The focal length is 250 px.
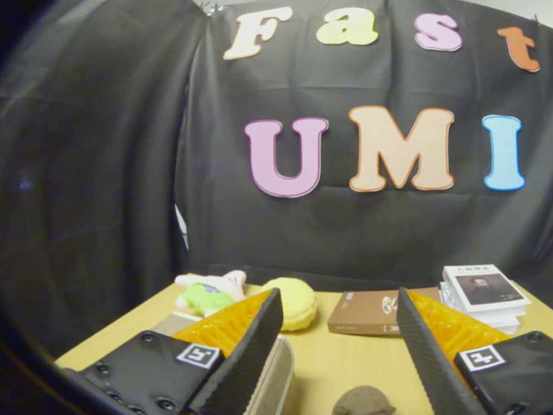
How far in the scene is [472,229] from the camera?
704 millimetres

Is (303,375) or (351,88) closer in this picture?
(303,375)

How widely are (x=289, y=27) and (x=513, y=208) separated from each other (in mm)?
1272

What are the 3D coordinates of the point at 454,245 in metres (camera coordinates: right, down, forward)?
(0.618, 0.168, 0.732)

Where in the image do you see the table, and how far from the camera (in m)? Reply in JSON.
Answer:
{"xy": [346, 364], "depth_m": 0.397}

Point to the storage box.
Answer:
(264, 402)

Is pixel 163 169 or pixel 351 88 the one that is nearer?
pixel 351 88

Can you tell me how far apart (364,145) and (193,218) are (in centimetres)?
75.9

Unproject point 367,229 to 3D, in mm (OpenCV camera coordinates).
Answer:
(311, 89, 840)

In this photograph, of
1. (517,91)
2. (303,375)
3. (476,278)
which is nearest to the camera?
(303,375)

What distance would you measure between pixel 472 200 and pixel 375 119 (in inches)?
19.23

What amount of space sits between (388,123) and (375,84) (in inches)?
7.05

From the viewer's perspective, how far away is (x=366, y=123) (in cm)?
80.1

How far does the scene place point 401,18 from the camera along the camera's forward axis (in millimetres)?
689

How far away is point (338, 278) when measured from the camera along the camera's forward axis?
89.4 cm

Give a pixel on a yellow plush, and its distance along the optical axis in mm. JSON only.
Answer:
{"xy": [293, 302], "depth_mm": 532}

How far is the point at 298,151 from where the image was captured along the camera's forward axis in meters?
0.892

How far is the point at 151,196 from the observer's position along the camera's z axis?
96.0cm

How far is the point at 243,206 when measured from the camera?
984 mm

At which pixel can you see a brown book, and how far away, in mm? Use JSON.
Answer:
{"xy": [365, 313], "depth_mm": 507}

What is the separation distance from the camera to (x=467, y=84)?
0.648 meters
